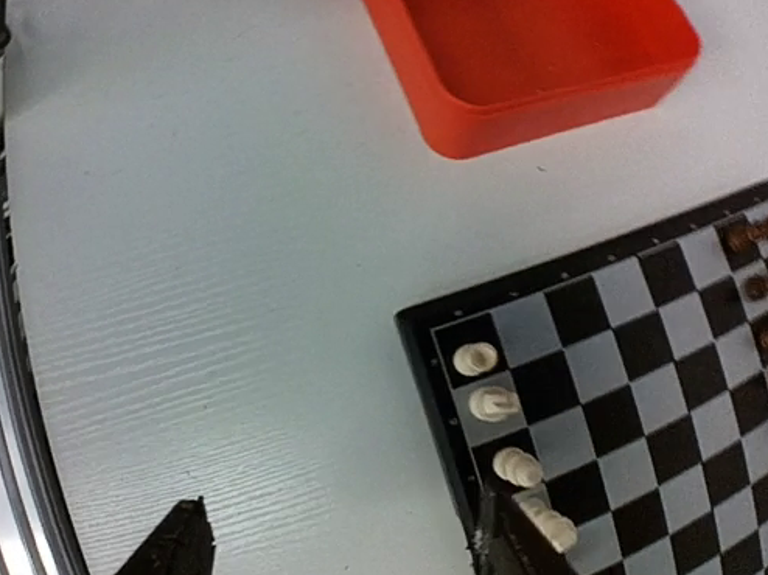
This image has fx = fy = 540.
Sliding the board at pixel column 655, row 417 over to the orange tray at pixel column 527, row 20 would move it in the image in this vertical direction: up.
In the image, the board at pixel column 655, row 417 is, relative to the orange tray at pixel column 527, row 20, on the right.
